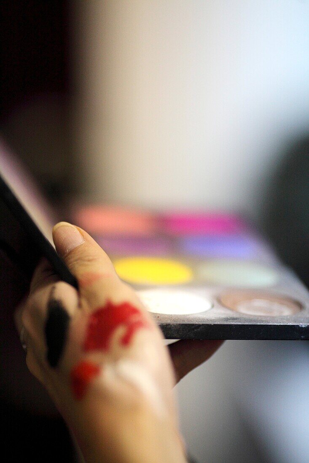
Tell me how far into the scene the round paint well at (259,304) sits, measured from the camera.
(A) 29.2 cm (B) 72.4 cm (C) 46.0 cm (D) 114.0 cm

(A) 29.2 cm

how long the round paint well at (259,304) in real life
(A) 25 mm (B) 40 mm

(B) 40 mm

